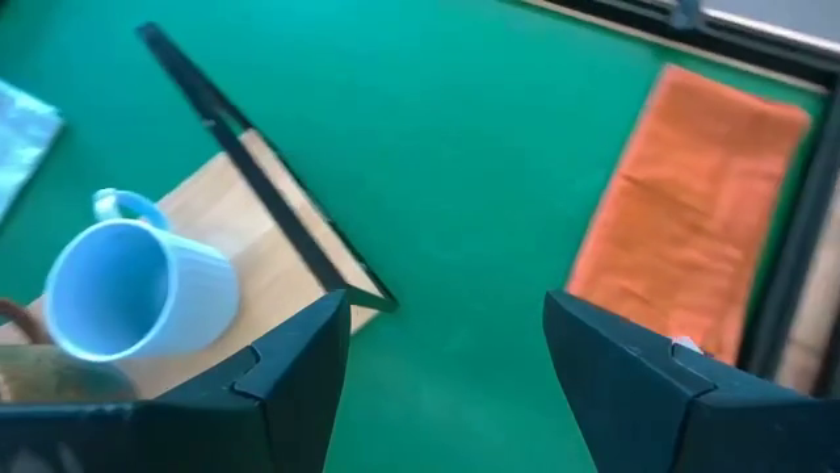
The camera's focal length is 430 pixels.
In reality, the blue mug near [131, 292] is 11 cm wide.
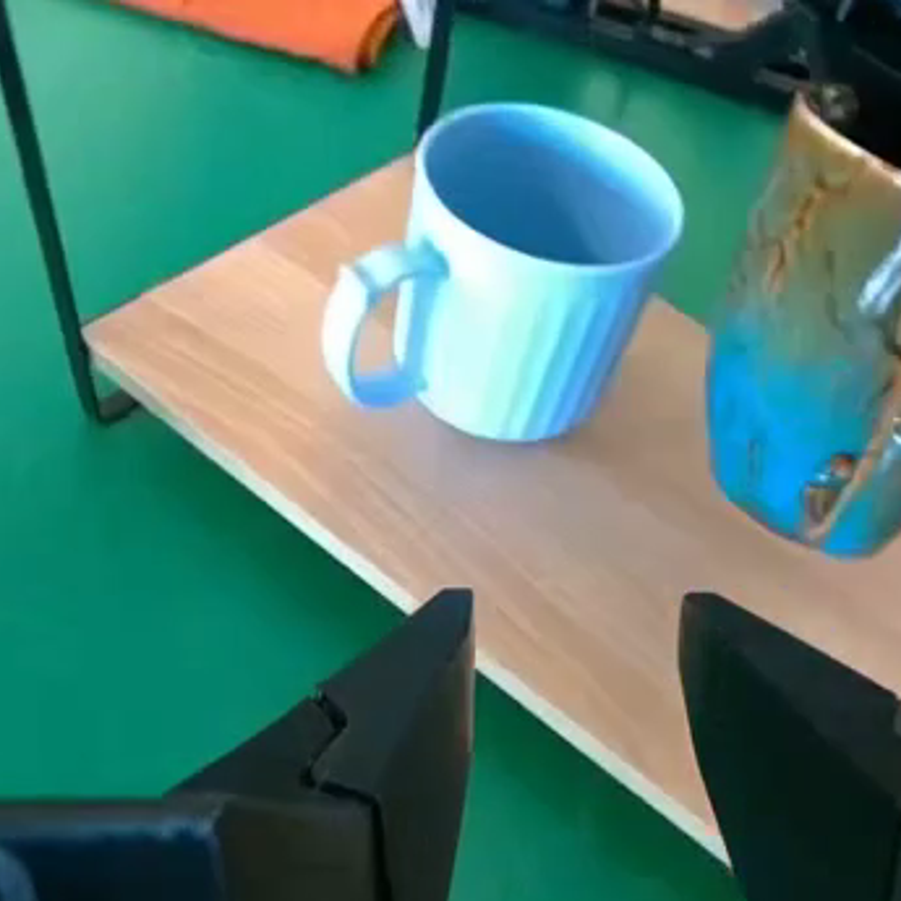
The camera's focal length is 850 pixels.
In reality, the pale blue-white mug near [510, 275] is 8 cm wide.
